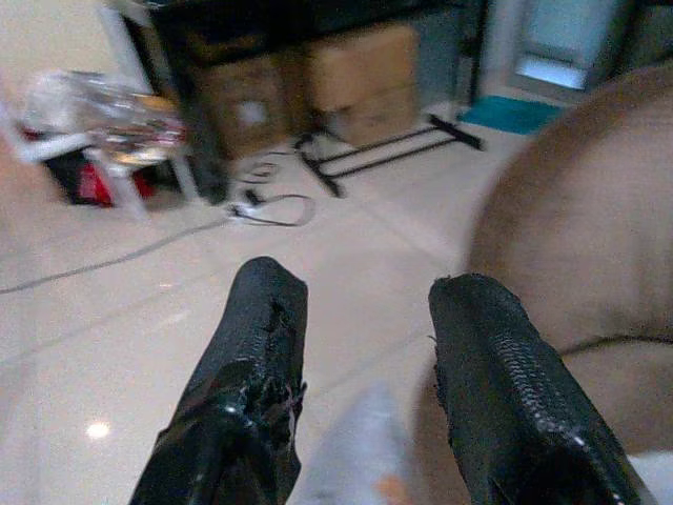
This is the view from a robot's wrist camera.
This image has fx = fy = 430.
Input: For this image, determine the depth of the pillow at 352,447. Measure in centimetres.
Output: about 51.7 cm
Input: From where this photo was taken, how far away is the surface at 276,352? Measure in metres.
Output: about 0.066 m
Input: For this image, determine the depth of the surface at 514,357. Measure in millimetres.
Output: about 65 mm
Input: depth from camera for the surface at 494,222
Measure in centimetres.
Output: about 49.0 cm
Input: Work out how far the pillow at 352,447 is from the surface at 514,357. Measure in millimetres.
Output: about 505 mm
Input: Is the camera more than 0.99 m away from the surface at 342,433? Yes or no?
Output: no
